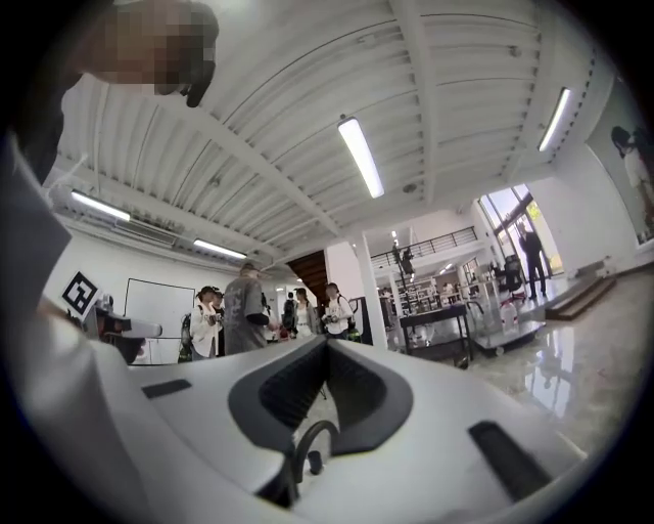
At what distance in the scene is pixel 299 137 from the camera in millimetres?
1456

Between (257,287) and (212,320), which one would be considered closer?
(257,287)

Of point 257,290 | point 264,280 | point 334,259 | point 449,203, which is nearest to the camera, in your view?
point 257,290

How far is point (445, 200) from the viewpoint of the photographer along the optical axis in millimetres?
2493

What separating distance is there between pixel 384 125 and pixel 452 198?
2.142 m

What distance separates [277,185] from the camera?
72.20 inches

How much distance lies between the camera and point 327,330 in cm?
233.1

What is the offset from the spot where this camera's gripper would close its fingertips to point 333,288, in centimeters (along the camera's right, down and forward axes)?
(13.6, 44.1, 236.1)

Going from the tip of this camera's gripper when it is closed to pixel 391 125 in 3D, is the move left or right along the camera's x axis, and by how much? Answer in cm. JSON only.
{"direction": "right", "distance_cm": 76.1}

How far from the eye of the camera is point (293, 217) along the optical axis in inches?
112.37

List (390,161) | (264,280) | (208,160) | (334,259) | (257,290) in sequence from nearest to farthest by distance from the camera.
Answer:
(257,290) < (208,160) < (390,161) < (334,259) < (264,280)

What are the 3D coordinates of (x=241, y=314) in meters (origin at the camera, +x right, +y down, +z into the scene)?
(-0.633, 0.430, 1.038)

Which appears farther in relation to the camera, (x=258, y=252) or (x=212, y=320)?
(x=258, y=252)

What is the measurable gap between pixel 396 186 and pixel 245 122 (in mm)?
2281

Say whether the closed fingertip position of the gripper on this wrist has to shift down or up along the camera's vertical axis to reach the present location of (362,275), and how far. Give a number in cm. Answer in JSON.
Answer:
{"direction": "down", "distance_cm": 29.8}

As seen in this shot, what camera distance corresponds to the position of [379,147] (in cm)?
165.5

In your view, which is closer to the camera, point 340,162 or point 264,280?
point 340,162

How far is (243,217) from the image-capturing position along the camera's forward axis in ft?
8.535

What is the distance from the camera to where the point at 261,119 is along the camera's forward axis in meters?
1.174

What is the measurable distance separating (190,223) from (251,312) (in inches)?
91.51

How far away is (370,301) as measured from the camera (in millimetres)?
2716

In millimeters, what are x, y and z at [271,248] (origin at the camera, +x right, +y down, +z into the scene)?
(-1363, -238, 3730)

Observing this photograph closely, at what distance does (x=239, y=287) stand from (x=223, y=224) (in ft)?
7.150

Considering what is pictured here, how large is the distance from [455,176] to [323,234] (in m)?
2.941

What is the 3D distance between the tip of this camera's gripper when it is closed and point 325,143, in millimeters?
2016

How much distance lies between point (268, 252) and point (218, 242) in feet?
3.970

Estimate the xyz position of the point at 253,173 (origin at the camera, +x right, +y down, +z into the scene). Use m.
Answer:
(-0.958, -1.124, 1.800)
